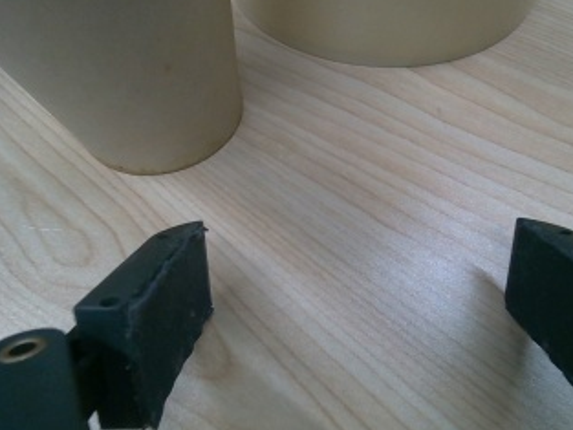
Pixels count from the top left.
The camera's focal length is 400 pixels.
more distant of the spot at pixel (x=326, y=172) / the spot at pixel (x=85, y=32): The spot at pixel (x=326, y=172).
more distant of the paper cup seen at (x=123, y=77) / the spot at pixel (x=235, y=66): The spot at pixel (x=235, y=66).
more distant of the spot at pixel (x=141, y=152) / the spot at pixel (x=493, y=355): The spot at pixel (x=141, y=152).
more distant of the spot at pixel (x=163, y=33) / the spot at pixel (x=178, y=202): The spot at pixel (x=178, y=202).
